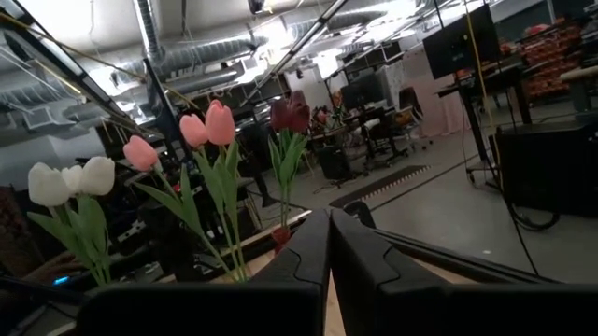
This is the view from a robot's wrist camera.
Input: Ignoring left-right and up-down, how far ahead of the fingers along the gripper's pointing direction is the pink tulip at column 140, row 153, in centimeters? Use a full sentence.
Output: Depth-wise, along the approach, the pink tulip at column 140, row 153 lies in front of the fingers by 28.4 cm.
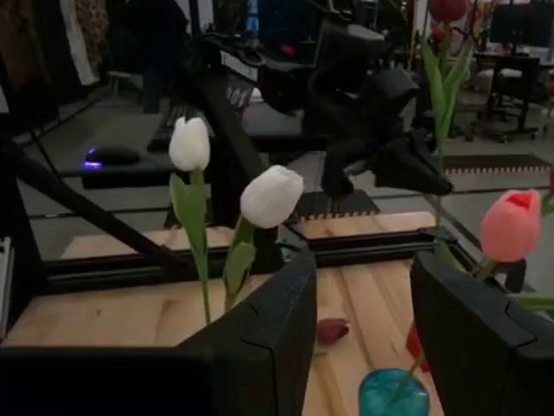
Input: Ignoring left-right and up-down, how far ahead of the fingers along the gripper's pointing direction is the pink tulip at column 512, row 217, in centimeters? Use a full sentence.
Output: Depth-wise, along the approach, the pink tulip at column 512, row 217 lies in front of the fingers by 9.7 cm.
